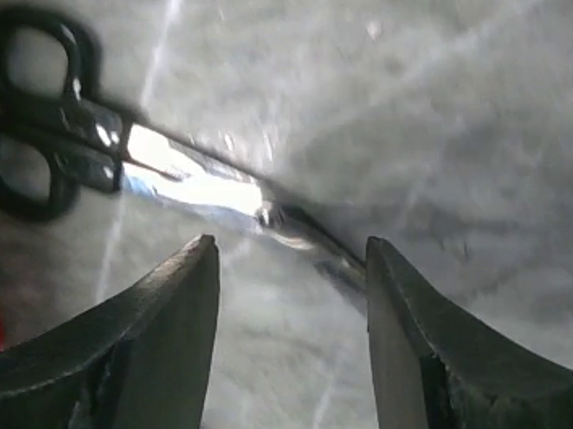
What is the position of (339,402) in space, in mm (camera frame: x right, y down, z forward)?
(16, 55, 190)

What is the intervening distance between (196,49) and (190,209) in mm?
45

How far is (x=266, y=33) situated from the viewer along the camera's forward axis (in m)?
0.154

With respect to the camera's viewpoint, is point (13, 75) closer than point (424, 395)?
No

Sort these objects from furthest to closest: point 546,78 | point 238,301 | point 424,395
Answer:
point 238,301, point 546,78, point 424,395

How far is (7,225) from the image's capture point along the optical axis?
0.657 ft

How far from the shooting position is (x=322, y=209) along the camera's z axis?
0.168 meters

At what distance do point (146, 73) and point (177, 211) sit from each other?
1.54 inches

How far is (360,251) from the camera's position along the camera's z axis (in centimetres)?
17.0

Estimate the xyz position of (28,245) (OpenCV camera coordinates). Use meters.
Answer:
(-0.080, 0.009, 0.201)

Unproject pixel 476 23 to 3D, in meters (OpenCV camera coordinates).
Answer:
(0.043, -0.043, 0.140)

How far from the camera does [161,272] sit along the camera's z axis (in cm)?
12.1

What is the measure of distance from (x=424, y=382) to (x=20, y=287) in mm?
170

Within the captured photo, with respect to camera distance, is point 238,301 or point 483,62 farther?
point 238,301

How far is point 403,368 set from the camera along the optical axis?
0.282ft

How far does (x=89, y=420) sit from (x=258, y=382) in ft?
0.429

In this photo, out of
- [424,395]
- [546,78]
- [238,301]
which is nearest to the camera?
[424,395]

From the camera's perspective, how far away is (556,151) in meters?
0.146

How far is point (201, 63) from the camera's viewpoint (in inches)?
6.38

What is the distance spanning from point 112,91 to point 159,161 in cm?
2.3

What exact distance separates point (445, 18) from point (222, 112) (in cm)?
6.1

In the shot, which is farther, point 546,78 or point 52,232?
point 52,232

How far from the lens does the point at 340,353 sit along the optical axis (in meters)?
0.184
